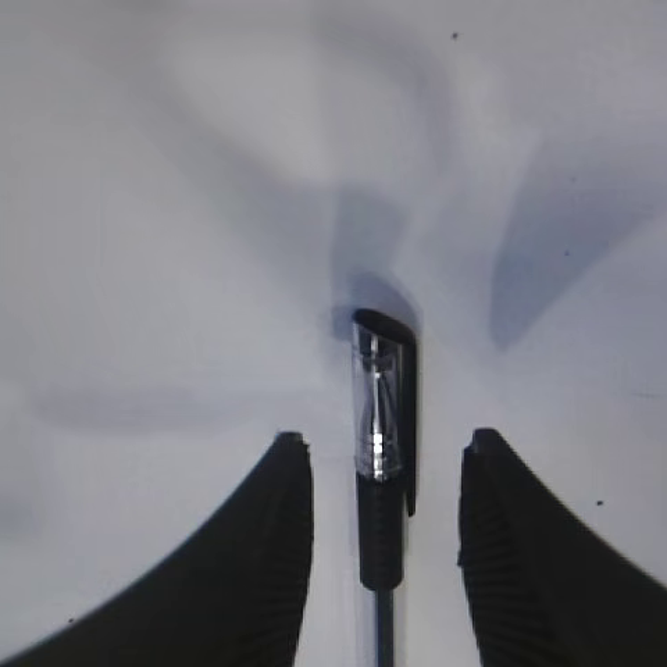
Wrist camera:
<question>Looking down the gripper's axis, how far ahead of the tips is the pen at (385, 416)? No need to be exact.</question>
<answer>2 cm</answer>
